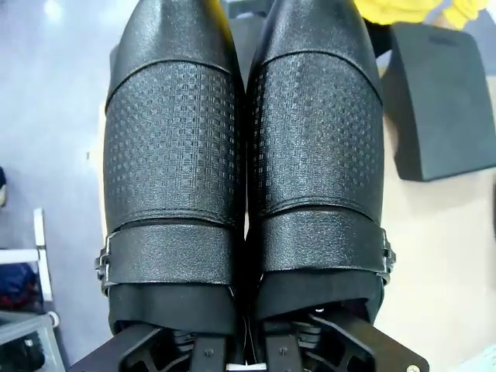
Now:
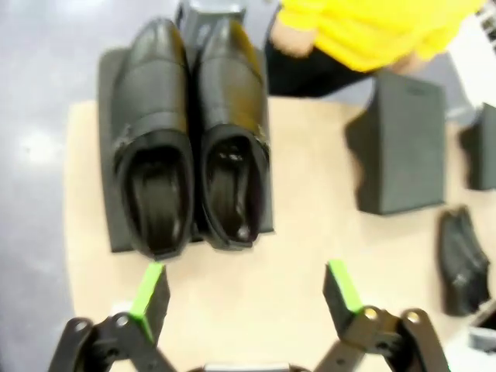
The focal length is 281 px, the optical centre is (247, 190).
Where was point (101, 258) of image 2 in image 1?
hidden
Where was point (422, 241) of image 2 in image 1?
[478, 211]
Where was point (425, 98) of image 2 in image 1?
[458, 48]
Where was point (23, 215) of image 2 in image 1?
[88, 217]
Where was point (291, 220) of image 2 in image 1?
hidden
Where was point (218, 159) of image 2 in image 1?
moved
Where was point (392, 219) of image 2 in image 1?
[438, 186]
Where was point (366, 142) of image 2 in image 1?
[398, 101]
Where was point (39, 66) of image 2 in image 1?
[89, 77]
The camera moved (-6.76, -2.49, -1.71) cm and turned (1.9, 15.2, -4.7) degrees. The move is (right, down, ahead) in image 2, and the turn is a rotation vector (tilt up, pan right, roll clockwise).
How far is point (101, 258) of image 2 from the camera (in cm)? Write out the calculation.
Match in image 1: hidden, so can't triangulate
Estimated depth ~ 34.8 cm
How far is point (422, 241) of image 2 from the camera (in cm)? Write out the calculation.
Match in image 1: (478, 211)
Lens distortion: too large to triangulate
Estimated depth ~ 52.5 cm
